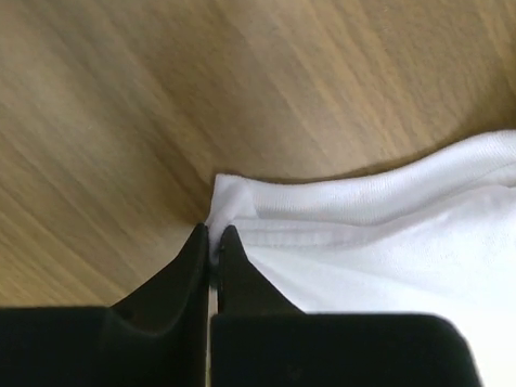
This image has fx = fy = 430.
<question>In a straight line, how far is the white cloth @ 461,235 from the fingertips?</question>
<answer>About 0.09 meters straight-line.</answer>
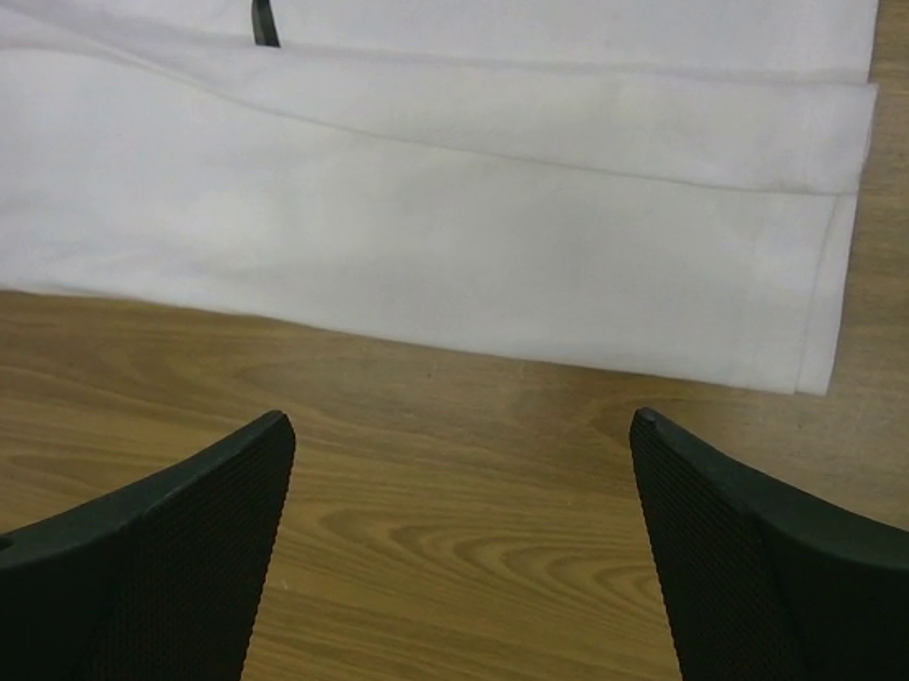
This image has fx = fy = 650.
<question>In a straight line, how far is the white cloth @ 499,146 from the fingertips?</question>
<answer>About 0.12 meters straight-line.</answer>
